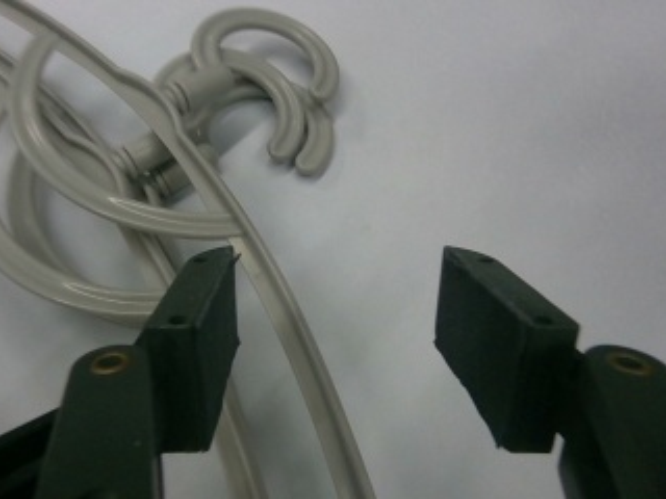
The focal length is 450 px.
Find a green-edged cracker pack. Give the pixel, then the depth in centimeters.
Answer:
I can't answer that: there isn't a green-edged cracker pack in the photo.
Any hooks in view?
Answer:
Yep
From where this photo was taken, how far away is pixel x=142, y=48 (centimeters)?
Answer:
Approx. 21.7 cm
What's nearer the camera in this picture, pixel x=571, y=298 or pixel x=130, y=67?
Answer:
Pixel x=571, y=298
